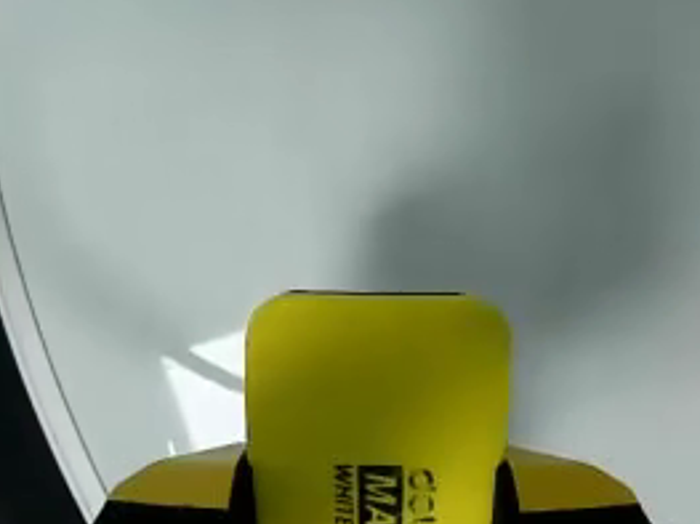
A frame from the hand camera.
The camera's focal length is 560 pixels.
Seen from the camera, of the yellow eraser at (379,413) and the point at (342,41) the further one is the point at (342,41).
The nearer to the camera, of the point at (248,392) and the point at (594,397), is the point at (248,392).
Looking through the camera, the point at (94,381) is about 0.192 meters away.
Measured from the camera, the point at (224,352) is 0.187 meters away.
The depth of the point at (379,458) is 0.096 meters.
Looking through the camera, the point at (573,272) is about 0.175 meters away.
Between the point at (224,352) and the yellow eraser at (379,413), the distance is 0.102 meters.
